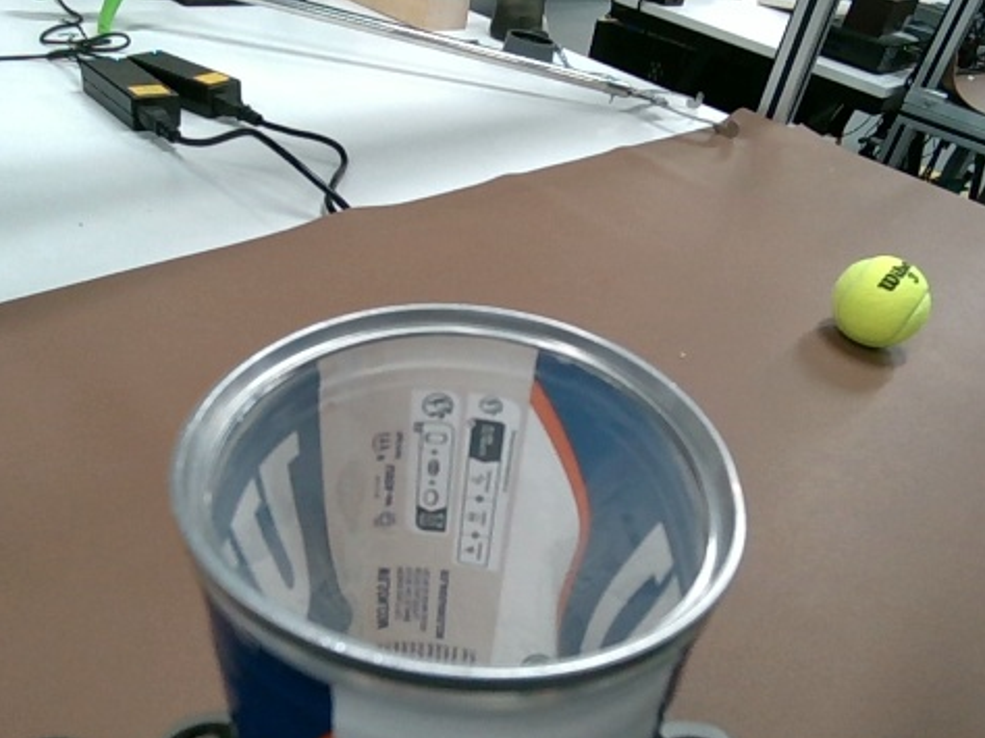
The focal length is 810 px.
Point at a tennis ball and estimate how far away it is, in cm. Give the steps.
Pixel: (880, 294)
Endpoints: (882, 256), (882, 346)
Size in the image = 346 - 256 = 90 px
True size ≈ 6.7 cm
Depth = focal length · true size / size in the image = 810 · 6.7 / 90 = 60.3 cm
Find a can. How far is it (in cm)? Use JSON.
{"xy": [460, 520], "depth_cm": 16.8}
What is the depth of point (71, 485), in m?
0.36
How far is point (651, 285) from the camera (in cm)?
63.2
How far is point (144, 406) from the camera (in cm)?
41.0
